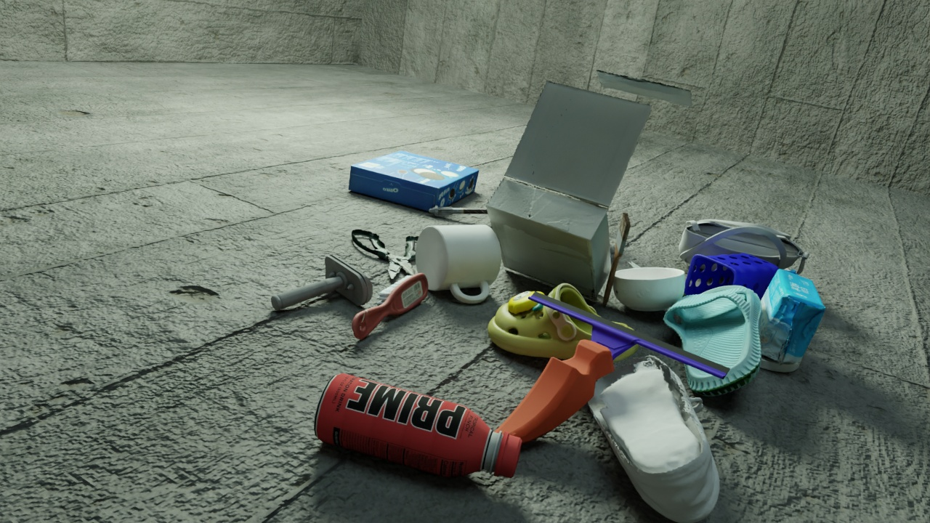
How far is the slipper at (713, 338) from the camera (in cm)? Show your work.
Edge pixels: (712, 288), (712, 396)
True size across the line of sight: about 13.9 cm
Size in the image = 396 - 288 = 108 px
Focal length: about 670 px
Depth = focal length * true size / size in the image = 670 * 13.9 / 108 = 86.2 cm
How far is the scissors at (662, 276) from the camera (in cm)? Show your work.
Edge pixels: (630, 268), (685, 276)
True size across the line of sight: about 9.2 cm
Size in the image = sqrt((685 - 630)^2 + (276 - 268)^2) = 56 px
Depth = focal length * true size / size in the image = 670 * 9.2 / 56 = 110.1 cm
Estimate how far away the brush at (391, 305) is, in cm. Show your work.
Edge pixels: (353, 333), (427, 280)
True size across the line of sight: about 11.5 cm
Size in the image = sqrt((427 - 353)^2 + (333 - 280)^2) = 91 px
Depth = focal length * true size / size in the image = 670 * 11.5 / 91 = 84.7 cm
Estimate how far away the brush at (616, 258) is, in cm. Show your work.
Edge pixels: (628, 214), (603, 306)
True size across the line of sight: about 13.7 cm
Size in the image = sqrt((628 - 603)^2 + (306 - 214)^2) = 95 px
Depth = focal length * true size / size in the image = 670 * 13.7 / 95 = 96.6 cm
